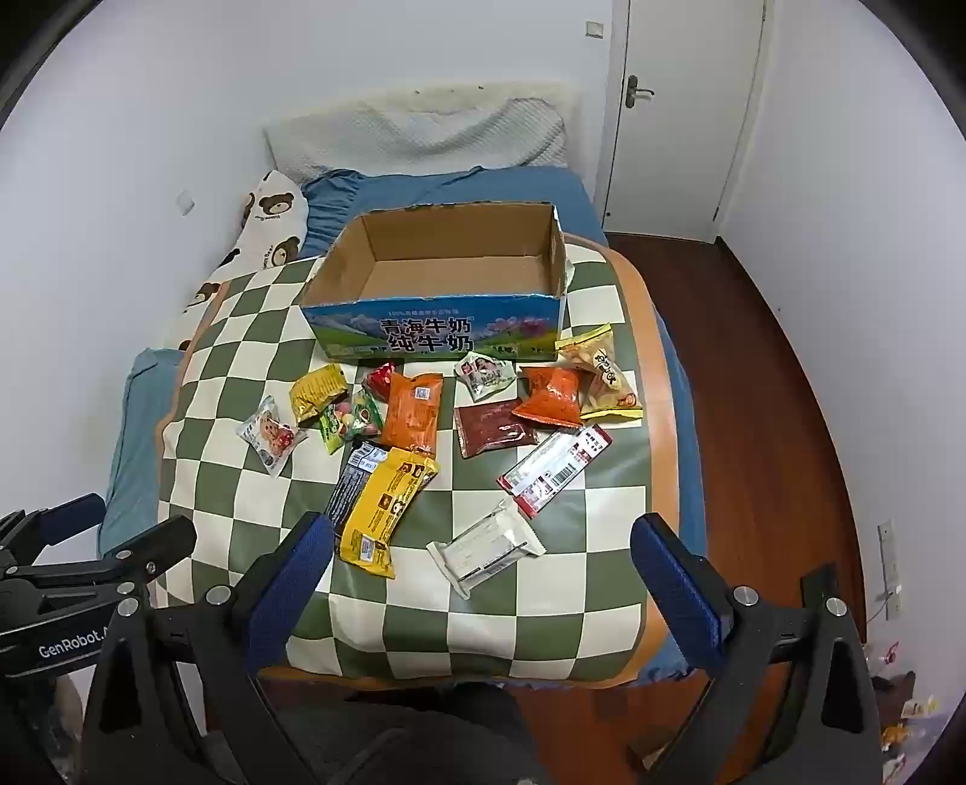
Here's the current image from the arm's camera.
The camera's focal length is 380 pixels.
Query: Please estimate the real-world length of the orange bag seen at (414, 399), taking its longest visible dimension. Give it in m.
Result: 0.093m.
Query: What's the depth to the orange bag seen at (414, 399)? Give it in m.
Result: 0.460m.
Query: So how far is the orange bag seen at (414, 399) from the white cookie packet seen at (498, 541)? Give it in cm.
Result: 19.8cm.
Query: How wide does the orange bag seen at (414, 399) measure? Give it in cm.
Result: 6.4cm.
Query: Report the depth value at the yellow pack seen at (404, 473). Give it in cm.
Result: 42.9cm.
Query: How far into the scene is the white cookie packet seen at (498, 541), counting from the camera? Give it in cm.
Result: 39.7cm.
